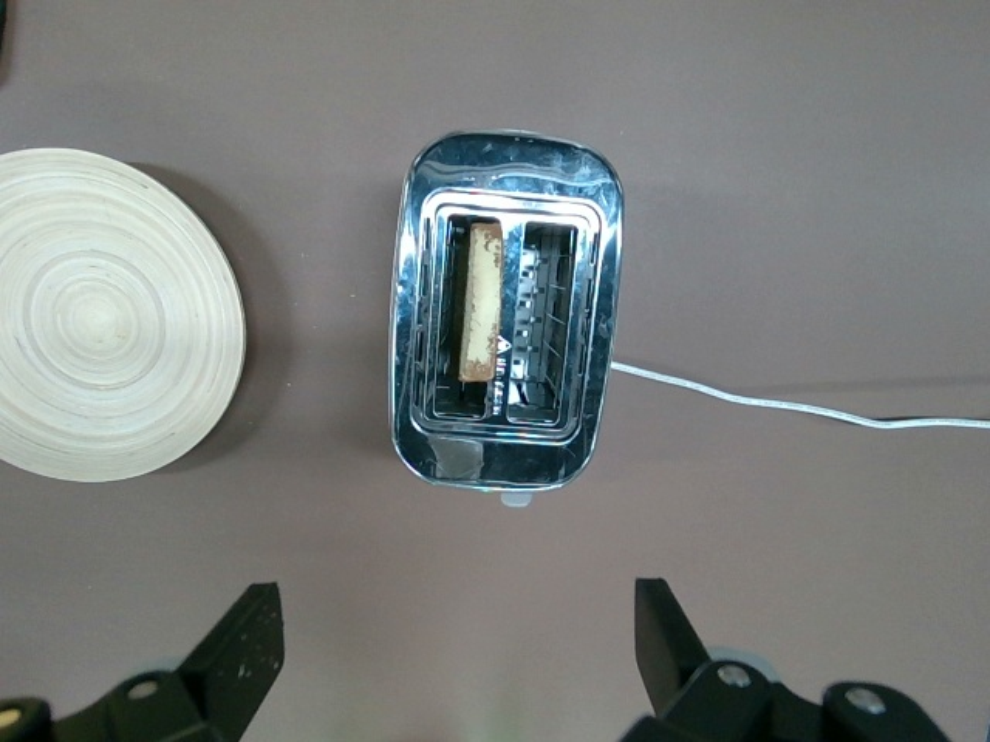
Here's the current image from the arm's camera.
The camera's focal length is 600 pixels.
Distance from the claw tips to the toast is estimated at 0.231 meters.
